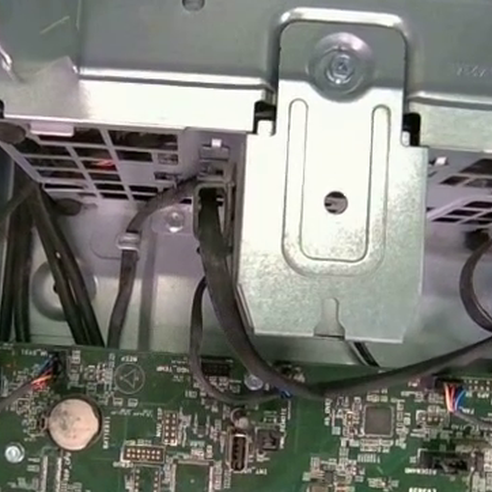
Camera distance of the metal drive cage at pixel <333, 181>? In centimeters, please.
About 14.1 centimeters.
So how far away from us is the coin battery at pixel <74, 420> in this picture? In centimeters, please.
I'd say 21.2 centimeters.
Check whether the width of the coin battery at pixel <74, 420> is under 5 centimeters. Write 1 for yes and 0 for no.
1
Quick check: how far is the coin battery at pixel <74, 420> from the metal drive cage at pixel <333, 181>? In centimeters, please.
Approximately 13.4 centimeters.
